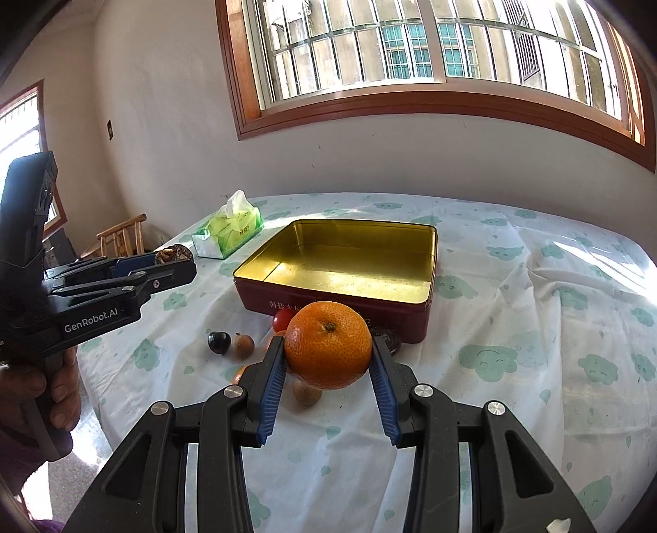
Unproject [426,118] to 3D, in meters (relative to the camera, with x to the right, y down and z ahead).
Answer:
(0.269, -0.437, 0.549)

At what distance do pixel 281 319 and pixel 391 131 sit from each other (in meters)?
0.633

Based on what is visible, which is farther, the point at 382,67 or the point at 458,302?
the point at 382,67

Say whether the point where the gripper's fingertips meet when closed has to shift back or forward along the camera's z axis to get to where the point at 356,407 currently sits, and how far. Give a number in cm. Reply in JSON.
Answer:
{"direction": "forward", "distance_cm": 6.0}

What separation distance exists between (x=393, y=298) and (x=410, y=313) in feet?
0.259

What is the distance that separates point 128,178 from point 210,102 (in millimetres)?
1517

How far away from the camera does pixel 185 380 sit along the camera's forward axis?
0.747 ft

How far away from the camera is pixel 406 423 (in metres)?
0.063

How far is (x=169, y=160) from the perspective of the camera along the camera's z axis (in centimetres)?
118.4

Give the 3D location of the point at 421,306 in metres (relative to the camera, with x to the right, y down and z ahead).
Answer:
(0.083, 0.025, 0.212)

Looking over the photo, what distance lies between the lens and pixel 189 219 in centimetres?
139.8

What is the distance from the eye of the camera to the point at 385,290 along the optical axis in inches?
12.24

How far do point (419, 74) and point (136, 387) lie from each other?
107.3 cm

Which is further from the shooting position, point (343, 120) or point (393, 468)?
point (343, 120)

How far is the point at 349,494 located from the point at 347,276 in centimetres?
27.1

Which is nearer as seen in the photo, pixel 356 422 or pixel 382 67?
pixel 356 422

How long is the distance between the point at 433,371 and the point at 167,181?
1.731m

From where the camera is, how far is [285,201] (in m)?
0.695

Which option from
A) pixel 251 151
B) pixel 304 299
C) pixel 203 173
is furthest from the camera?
pixel 203 173

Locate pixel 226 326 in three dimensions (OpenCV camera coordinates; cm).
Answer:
(-12.8, 6.0, 29.9)

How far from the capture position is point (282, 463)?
0.508 ft

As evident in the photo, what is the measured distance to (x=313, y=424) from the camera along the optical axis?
0.596ft

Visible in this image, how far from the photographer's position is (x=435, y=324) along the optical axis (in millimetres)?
249

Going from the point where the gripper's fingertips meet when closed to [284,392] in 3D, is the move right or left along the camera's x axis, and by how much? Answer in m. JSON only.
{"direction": "left", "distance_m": 0.040}

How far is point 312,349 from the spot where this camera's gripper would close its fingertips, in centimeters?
3.2

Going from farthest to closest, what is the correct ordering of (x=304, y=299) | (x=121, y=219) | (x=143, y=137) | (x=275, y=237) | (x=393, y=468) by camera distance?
(x=121, y=219) > (x=143, y=137) > (x=275, y=237) > (x=304, y=299) > (x=393, y=468)

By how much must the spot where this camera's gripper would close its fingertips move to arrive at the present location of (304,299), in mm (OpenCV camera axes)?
(-25, -15, 131)
